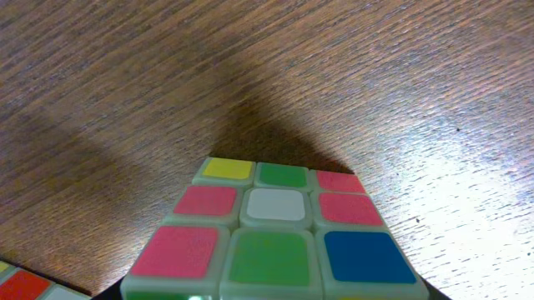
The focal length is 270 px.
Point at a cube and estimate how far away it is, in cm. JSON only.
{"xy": [271, 267], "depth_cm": 5.3}
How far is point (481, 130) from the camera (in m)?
0.093
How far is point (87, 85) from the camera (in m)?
0.094
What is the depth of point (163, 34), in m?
0.087
